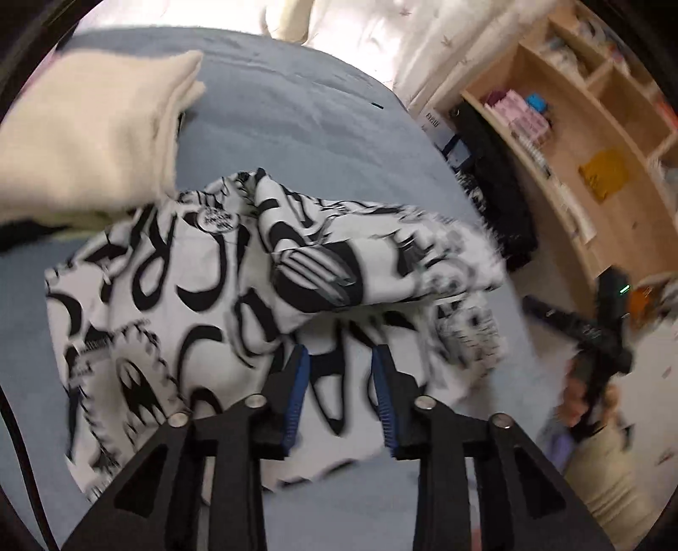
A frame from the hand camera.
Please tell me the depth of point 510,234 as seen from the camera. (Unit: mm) The range from the camera to point 510,234 is 913 mm.
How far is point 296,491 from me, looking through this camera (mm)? The camera sees point 296,491 at a depth of 176 mm.
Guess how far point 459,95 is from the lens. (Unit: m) The z-distance from the camera to point 459,95 is 0.942 m.
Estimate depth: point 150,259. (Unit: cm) Point 150,259 appears at a camera distance of 18.5 cm.
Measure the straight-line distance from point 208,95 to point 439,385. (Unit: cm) Going straight from point 208,95 to point 439,385 covers 60.8 cm.
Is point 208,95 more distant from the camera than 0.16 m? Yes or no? Yes
